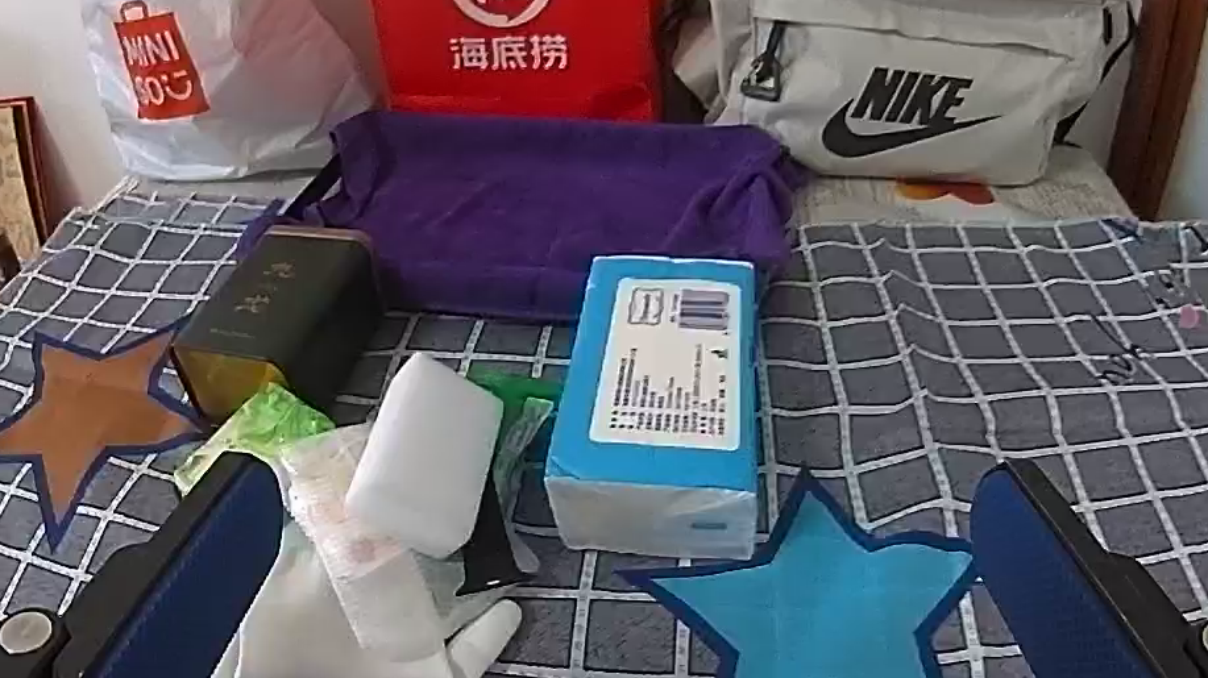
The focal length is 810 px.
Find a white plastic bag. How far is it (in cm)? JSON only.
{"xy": [219, 71], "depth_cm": 56.5}
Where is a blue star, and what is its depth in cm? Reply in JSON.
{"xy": [826, 624], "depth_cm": 31.1}
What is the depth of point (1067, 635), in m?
0.076
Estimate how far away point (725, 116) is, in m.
0.640
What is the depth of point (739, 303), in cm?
41.5
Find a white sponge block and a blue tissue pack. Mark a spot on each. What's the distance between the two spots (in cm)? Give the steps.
White sponge block: pixel (424, 464), depth ≈ 32.1 cm
Blue tissue pack: pixel (651, 464), depth ≈ 32.8 cm
Gap across the image ≈ 9.4 cm
Depth gap = 32.8 - 32.1 = 0.7 cm
Total distance = sqrt(gap across the image^2 + depth gap^2) = sqrt(9.4^2 + 0.7^2) = 9.4 cm
